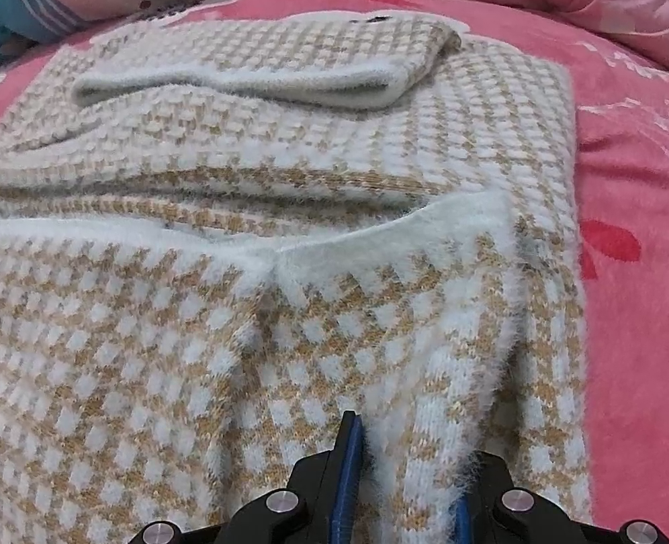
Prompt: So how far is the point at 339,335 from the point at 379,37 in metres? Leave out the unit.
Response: 0.206

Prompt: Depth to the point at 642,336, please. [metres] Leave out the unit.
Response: 0.134

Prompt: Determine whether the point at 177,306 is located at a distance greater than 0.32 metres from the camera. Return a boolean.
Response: False

